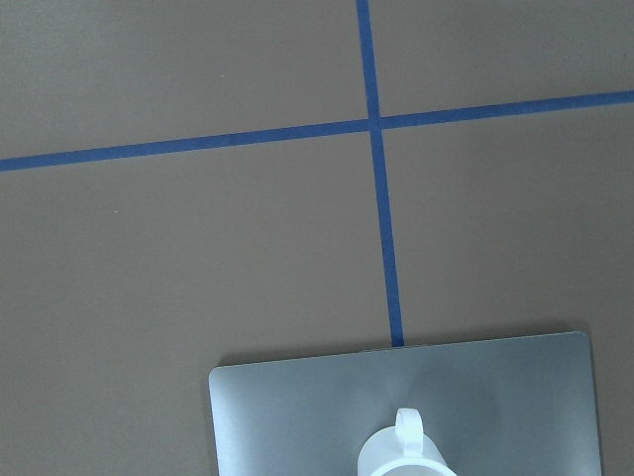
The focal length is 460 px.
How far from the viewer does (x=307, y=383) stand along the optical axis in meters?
0.376

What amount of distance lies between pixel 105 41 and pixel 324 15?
18.5 cm

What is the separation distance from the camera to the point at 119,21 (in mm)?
384

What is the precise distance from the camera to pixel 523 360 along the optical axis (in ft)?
1.208

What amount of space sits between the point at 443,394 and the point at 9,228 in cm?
39.0

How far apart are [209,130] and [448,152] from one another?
0.198 m

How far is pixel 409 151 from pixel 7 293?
1.187 ft

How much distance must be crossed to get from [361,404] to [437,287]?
0.374 ft

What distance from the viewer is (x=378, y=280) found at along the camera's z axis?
38.1cm

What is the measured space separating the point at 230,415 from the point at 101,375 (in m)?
0.116

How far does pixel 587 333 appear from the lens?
1.229 feet

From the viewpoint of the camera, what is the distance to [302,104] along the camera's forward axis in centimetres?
38.0

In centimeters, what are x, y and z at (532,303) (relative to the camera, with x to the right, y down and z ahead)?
(17.6, 5.2, 37.6)

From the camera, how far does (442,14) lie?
0.374 metres

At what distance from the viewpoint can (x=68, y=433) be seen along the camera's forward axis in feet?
1.289

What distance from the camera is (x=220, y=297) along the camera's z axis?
38.6cm

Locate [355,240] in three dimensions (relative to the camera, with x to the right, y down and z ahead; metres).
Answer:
(0.032, 0.000, 0.381)

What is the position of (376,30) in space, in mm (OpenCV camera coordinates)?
(49, -172, 376)
